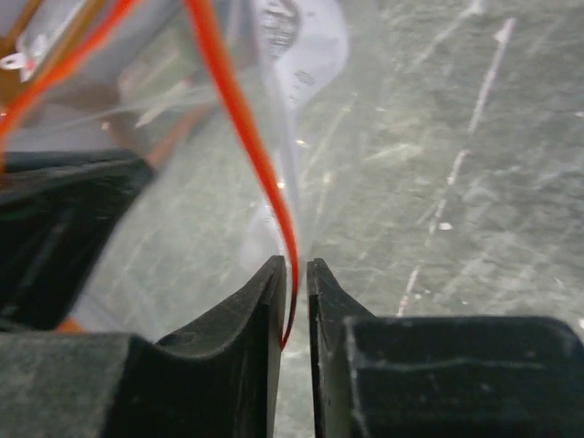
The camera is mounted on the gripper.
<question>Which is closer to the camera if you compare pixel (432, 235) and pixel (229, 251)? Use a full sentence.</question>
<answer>Of pixel (432, 235) and pixel (229, 251), the one in front from the camera's view is pixel (432, 235).</answer>
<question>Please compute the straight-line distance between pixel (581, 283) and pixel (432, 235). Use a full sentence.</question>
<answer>A string stretched from pixel (581, 283) to pixel (432, 235) would measure 105 millimeters.</answer>
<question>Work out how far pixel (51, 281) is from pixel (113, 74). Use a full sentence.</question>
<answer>The distance separating pixel (51, 281) and pixel (113, 74) is roughly 510 millimeters.</answer>
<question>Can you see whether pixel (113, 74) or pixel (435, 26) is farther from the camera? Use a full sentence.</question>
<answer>Of the two, pixel (113, 74) and pixel (435, 26), the farther is pixel (113, 74).</answer>
